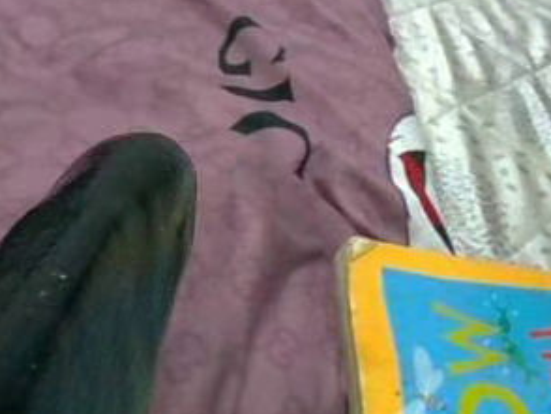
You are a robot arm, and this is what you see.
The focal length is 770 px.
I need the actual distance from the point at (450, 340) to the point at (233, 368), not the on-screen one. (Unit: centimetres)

9.4

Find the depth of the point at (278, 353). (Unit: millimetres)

267

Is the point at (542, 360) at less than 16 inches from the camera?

yes

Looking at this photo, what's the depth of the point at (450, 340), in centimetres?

29.6

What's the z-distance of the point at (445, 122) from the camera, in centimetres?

44.2

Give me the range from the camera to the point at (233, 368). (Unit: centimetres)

24.9

